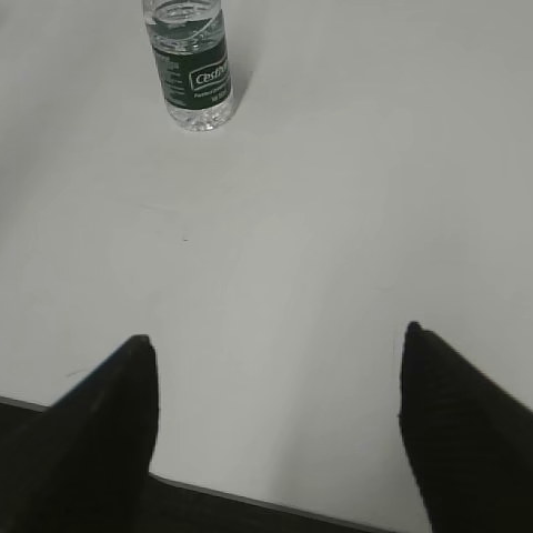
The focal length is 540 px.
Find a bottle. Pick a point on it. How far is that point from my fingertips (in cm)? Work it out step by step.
Where the fingertips would meet: pixel (279, 361), depth: about 12.1 cm
Bottle: pixel (192, 63), depth: about 42.8 cm
Forward = object depth - fingertip depth = 42.8 - 12.1 = 30.7 cm
Right of the fingertips: about -7.1 cm
Down from the fingertips: about -16.9 cm
Distance = sqrt(forward^2 + right^2 + down^2) = sqrt(30.7^2 + (-7.1)^2 + (-16.9)^2) = 35.8 cm
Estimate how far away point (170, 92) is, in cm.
45.9
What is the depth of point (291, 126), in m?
0.484
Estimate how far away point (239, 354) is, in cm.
35.3
